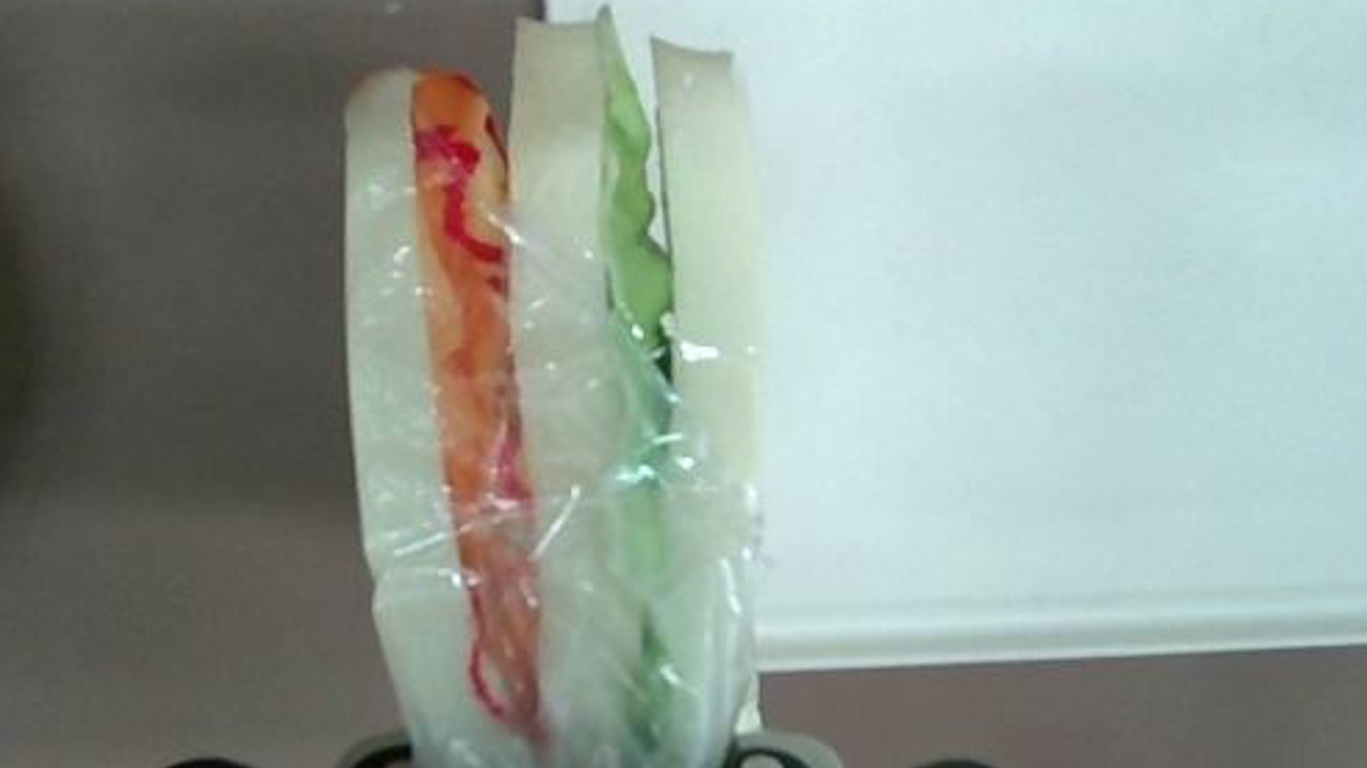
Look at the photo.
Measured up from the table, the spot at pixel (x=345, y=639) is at 0 mm.
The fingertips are 184 mm off the table.
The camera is 317 mm above the table.
